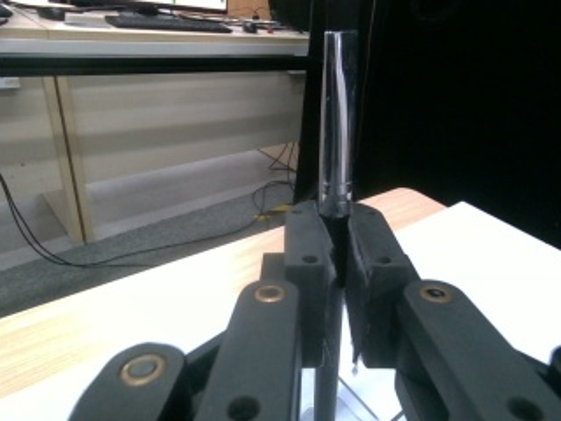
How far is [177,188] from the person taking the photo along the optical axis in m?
1.83

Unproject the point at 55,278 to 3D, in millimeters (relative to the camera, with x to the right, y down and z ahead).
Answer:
(-769, 231, 1323)

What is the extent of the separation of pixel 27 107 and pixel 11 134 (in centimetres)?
9.0

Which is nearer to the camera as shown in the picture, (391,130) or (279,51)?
(391,130)

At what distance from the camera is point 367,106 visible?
4.686 feet

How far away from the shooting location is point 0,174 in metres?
1.13

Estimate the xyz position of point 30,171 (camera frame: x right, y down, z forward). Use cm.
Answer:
(-78.3, -12.4, 121.7)

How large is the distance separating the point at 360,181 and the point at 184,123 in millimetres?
741

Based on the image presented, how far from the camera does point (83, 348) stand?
1.034 ft

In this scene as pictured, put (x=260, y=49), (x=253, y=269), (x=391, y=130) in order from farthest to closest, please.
(x=260, y=49), (x=391, y=130), (x=253, y=269)

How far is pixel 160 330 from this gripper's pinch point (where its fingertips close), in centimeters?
26.4

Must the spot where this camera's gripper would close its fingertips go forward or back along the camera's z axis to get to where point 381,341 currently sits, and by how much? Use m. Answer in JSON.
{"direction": "back", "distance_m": 0.034}

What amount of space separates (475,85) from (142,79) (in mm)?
1065

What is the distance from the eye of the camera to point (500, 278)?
1.382ft

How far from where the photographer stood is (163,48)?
128.2 cm

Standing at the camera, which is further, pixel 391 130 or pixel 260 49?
pixel 260 49

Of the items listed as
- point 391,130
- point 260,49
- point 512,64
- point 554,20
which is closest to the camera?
point 554,20

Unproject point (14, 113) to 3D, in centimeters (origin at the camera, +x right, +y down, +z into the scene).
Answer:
(-75.7, -27.8, 110.8)

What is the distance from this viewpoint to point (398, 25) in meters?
1.25

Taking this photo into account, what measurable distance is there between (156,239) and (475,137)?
1229 mm

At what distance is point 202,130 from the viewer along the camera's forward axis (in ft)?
5.14

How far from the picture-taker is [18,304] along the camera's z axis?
121.5cm

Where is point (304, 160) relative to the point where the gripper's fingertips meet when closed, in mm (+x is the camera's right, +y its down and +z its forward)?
(80, -202, 1367)

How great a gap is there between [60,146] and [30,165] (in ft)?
0.34

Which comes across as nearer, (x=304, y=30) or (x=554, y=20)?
(x=554, y=20)

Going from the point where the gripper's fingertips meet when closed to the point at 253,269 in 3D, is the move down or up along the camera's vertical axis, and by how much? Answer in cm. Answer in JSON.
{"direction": "down", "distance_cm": 5.7}

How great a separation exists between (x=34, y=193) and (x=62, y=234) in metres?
0.30
